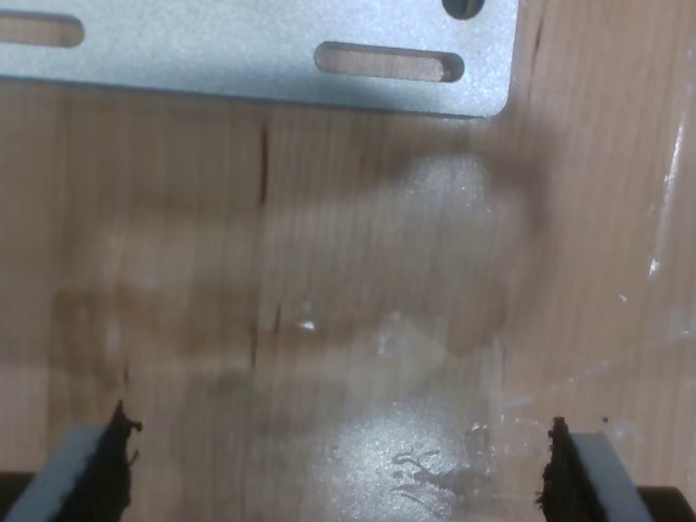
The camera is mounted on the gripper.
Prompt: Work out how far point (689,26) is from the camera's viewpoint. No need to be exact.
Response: 155 millimetres or so.

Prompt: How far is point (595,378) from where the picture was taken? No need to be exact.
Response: 171 millimetres.

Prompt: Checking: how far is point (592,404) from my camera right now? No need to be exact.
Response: It's roughly 173 millimetres from the lens.

